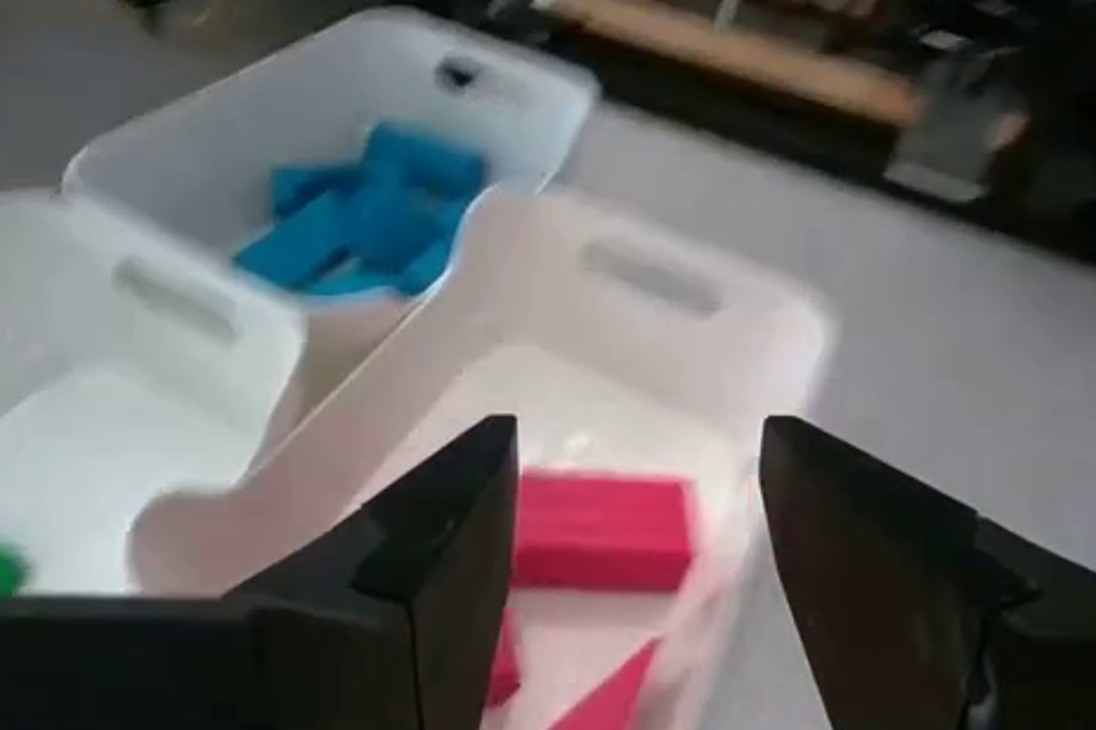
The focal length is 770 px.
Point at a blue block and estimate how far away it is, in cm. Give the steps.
Pixel: (301, 246)
Edge pixels: (283, 223), (317, 275)
Size in the image = √((317 - 283)² + (275 - 223)²) = 62 px
Physical size ≈ 2.9 cm
Distance = focal length × physical size / size in the image = 770 × 2.9 / 62 = 36.0 cm
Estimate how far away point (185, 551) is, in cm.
20.1
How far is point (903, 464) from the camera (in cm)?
31.9
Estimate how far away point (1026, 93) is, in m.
0.415
